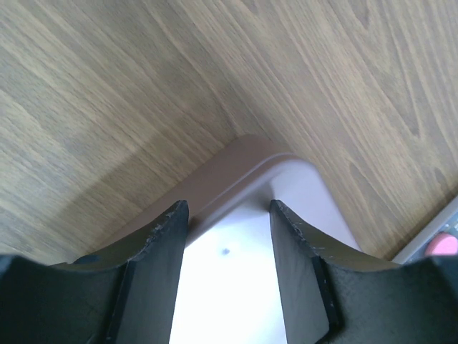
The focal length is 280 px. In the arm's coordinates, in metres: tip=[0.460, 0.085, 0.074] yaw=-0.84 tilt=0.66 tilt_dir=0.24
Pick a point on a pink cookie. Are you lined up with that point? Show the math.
Pink cookie: at (444, 244)
Spot straight below the gripper: (227, 206)
Gap right in the picture ≈ 0.283 m
Gap up in the picture ≈ -0.116 m
Picture right, in the arm's axes = (cos(yaw), sin(yaw)) = (cos(-0.84), sin(-0.84)) = (0.667, -0.745)
Picture up, in the arm's axes = (-sin(yaw), cos(yaw)) = (0.745, 0.667)
Move = gap right · picture right + gap up · picture up = 0.283 · (0.667, -0.745) + (-0.116) · (0.745, 0.667) = (0.102, -0.288) m
Target = tip + move = (0.460, 0.085) + (0.102, -0.288) = (0.562, -0.203) m
Length of the move = √(0.102² + (-0.288)²) = 0.306 m
Lined up (within 0.02 m)? 0.306 ≥ 0.02, so no
